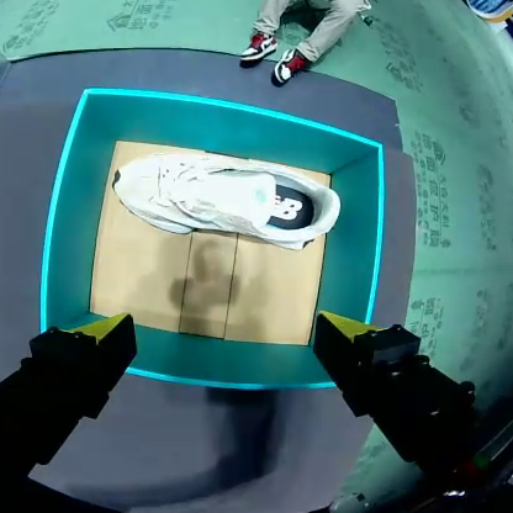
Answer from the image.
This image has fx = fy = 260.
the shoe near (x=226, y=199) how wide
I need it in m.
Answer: About 0.089 meters across.
